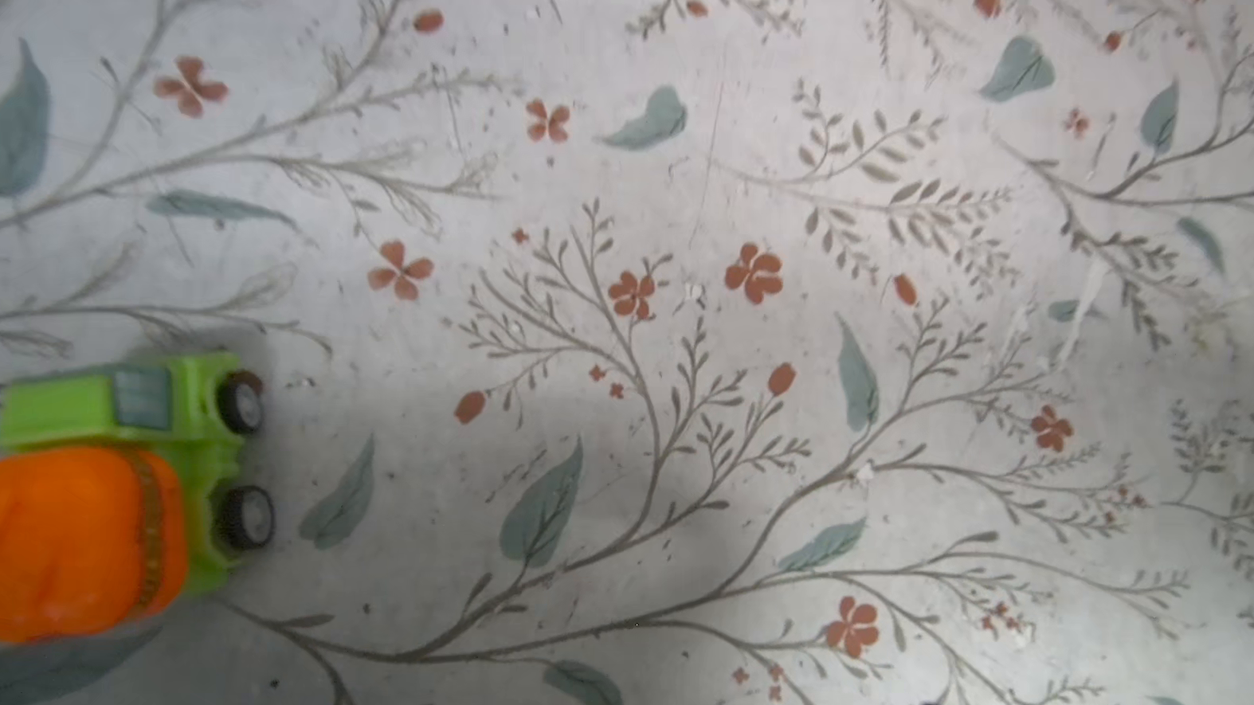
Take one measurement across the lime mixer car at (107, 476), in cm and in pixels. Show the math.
True size ≈ 4.2 cm
Edges: (95, 368), (125, 621)
Size in pixels = √((125 - 95)² + (621 - 368)²) = 255 px
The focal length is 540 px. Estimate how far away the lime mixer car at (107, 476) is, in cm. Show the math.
Distance = focal length × true size / size in pixels = 540 × 4.2 / 255 = 8.9 cm
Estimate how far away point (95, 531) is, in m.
0.087
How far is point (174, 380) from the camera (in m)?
0.104
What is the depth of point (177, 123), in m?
0.127
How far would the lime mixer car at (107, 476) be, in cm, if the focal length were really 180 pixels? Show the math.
Distance = focal length × true size / size in pixels = 180 × 4.2 / 255 = 3.0 cm
